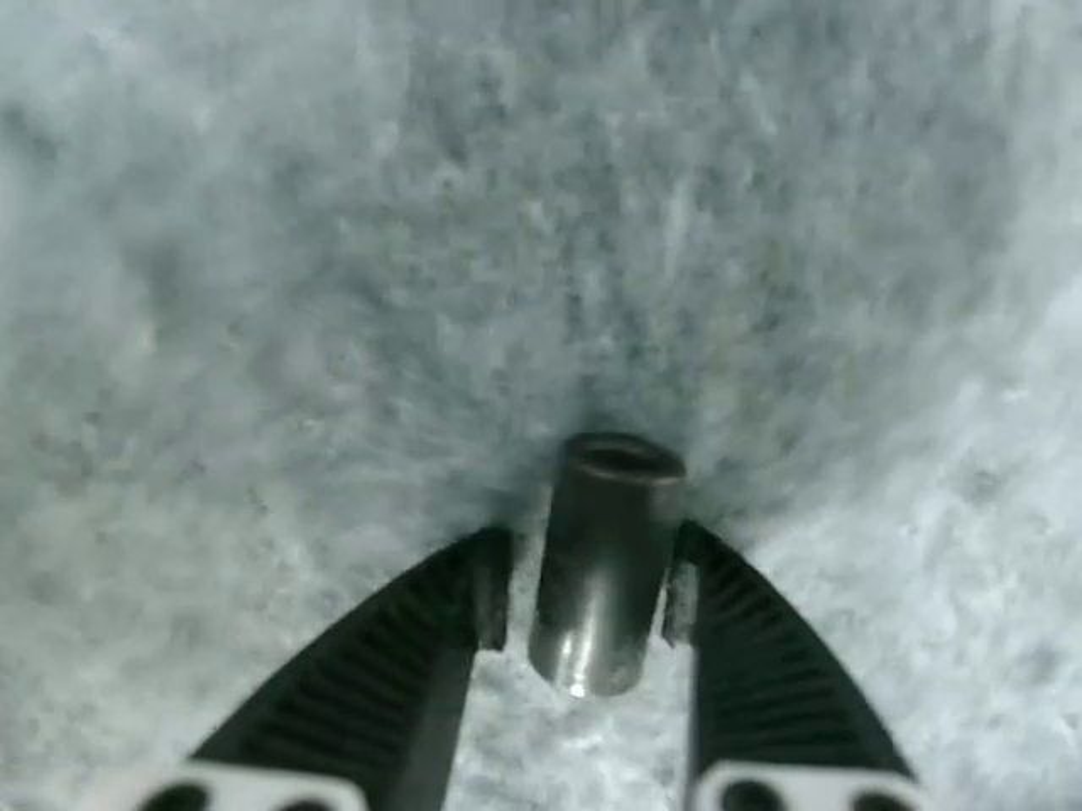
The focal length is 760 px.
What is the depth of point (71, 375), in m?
0.100
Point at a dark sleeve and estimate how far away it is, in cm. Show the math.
Pixel: (601, 566)
Edges: (582, 695), (629, 434)
Size in the image = sqrt((629 - 582)^2 + (695 - 434)^2) = 265 px
True size ≈ 3.6 cm
Distance from the camera = focal length * true size / size in the image = 760 * 3.6 / 265 = 10.3 cm
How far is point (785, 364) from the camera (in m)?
0.110
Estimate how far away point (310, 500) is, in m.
0.109
